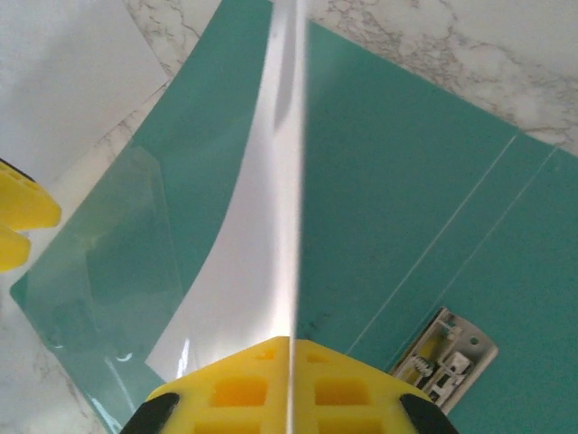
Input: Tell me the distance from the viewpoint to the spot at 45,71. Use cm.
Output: Roughly 34.3 cm.
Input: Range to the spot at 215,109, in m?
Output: It's roughly 0.269 m from the lens.
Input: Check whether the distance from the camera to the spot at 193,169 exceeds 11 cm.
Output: Yes
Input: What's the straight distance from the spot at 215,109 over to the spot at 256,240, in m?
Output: Estimated: 0.108 m.
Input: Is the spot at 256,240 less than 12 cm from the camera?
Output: No
